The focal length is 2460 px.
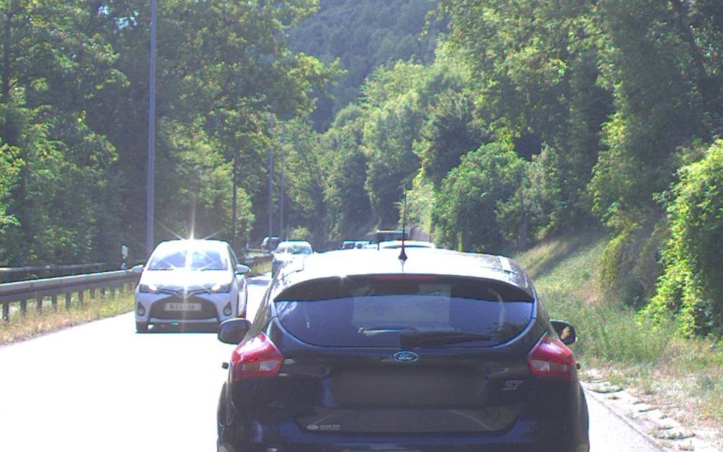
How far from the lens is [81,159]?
2779 inches

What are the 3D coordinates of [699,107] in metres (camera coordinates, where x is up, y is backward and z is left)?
(2.33, -48.63, -6.69)

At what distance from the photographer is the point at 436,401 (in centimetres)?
1110

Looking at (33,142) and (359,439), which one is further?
(33,142)

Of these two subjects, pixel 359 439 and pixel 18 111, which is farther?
pixel 18 111

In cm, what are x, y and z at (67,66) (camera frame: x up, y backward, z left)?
(484, -7568, 895)

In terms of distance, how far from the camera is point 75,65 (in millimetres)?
76477

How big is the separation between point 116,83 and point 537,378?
66253 mm

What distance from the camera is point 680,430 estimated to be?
1964 centimetres

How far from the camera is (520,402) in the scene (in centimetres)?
1110

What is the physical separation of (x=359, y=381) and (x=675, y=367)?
17.2m

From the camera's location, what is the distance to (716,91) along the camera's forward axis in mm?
48972

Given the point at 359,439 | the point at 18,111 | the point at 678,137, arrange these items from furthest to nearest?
1. the point at 18,111
2. the point at 678,137
3. the point at 359,439

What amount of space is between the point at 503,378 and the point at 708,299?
23598mm

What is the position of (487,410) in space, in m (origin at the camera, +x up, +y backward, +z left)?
(-0.82, -11.03, -0.56)

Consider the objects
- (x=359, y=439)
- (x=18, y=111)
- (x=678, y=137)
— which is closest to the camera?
(x=359, y=439)

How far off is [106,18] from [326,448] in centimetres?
6882

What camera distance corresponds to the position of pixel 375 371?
11.1 metres

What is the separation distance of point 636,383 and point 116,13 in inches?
2164

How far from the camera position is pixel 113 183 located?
255 ft

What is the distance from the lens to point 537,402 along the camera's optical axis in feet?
36.5

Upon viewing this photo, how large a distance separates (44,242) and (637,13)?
62.3ft
